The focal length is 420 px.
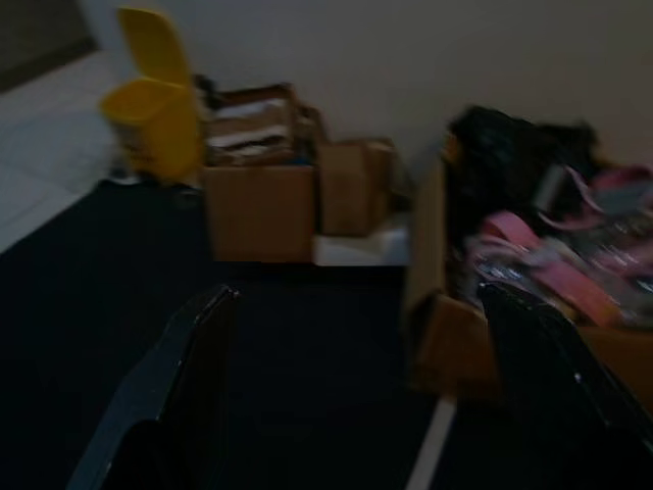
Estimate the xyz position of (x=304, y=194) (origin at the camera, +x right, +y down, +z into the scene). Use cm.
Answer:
(-6.1, -11.6, 95.3)

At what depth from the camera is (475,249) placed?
718mm

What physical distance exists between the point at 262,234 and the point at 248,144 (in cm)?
21.2

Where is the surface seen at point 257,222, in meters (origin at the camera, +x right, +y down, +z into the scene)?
(-0.173, -0.056, 0.988)

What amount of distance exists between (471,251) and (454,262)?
35 millimetres

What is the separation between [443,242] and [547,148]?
30.4 centimetres

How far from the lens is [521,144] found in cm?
79.2

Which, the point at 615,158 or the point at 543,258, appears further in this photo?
the point at 615,158

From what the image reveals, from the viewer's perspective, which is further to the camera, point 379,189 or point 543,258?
point 379,189

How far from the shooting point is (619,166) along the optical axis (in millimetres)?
870

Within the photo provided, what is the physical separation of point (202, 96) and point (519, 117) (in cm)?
72.6

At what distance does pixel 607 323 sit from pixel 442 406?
38.1 centimetres

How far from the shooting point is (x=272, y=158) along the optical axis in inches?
36.72

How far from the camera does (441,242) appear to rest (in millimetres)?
712

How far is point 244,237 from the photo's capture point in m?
1.008

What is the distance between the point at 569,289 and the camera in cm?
59.0

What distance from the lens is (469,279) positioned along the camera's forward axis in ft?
2.284

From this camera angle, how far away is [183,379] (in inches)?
2.92

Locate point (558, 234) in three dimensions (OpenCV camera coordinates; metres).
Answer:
(0.402, -0.020, 0.743)

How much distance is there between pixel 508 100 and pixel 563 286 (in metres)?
0.470
